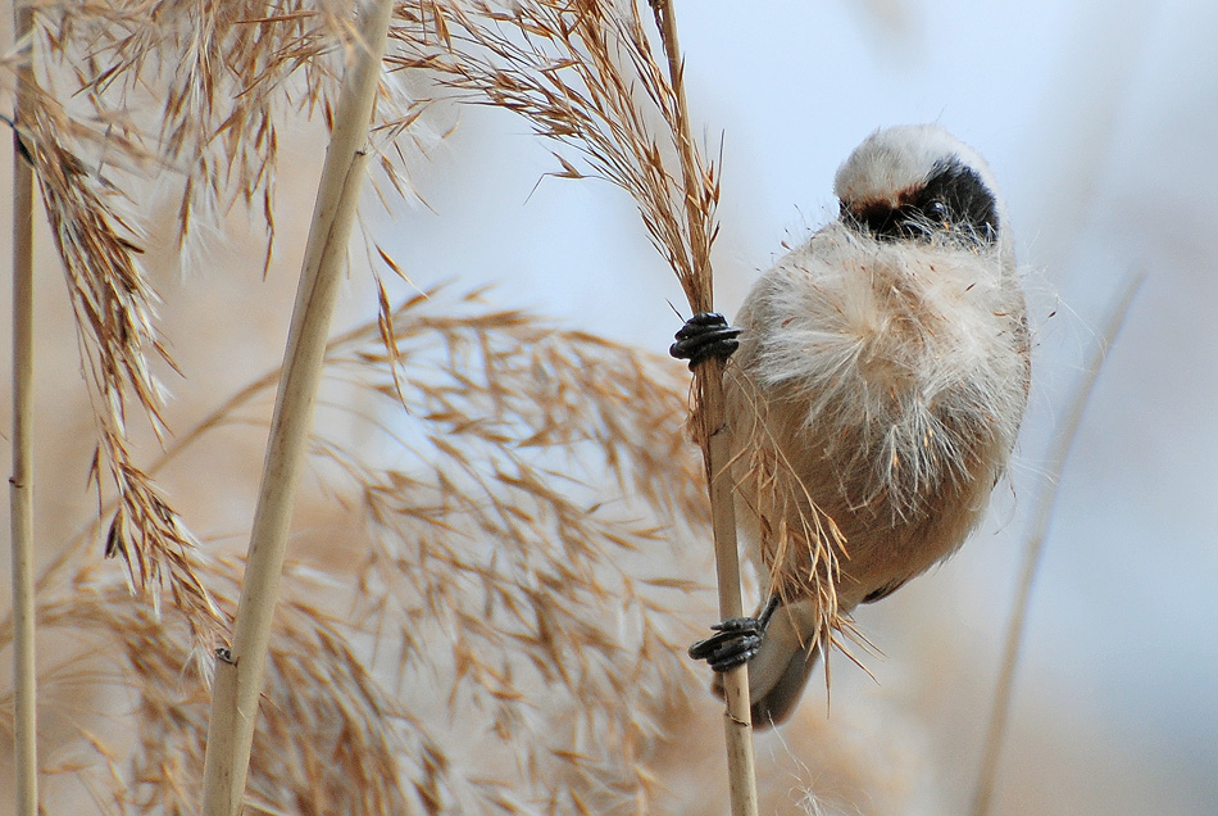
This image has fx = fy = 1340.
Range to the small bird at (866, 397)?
The camera is 17.9 cm from the small bird at (866, 397).
